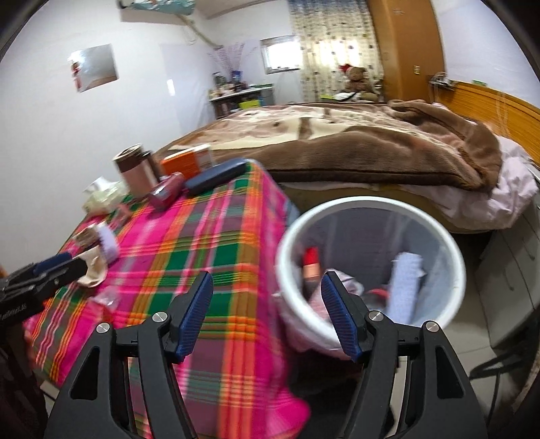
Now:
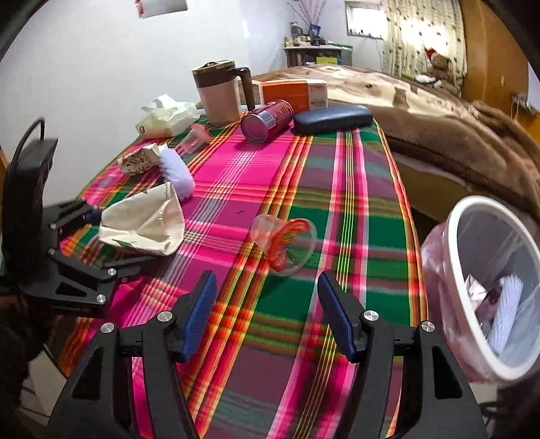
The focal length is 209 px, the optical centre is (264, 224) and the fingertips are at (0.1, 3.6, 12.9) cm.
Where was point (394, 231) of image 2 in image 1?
[230, 253]
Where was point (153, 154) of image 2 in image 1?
[94, 231]
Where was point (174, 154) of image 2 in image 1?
[108, 228]
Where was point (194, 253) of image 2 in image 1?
[118, 290]
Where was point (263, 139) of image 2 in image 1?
[162, 208]
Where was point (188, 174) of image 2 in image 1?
[116, 242]
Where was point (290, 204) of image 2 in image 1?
[171, 251]
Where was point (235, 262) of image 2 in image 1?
[137, 291]
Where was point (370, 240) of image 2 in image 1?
[214, 263]
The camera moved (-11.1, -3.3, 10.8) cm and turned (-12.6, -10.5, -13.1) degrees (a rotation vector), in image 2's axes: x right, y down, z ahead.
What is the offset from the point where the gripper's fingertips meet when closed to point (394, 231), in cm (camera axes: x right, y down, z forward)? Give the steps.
Same point in image 1: (230, 253)
Lens distortion: too large to triangulate
Depth ~ 16.1 cm
Right of the camera ~ 11.6 cm
Down from the camera ~ 0.6 cm
From the fingertips = (right, down, depth) - fingertips = (11.6, 0.6, 16.1) - (0.1, 3.6, 12.9) = (11.5, -3.0, 3.2) cm
Is that point where the fingertips would close? no
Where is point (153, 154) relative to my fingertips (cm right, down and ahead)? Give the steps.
Same point in image 1: (94, 231)
Lens distortion: too large to triangulate
Depth ~ 26.8 cm
Right of the camera ~ -16.6 cm
Down from the camera ~ -10.6 cm
From the fingertips = (right, down, depth) - fingertips = (-16.6, -10.6, 26.8) - (0.1, 3.6, 12.9) = (-16.7, -14.2, 13.9) cm
Is that point where the fingertips would close? no
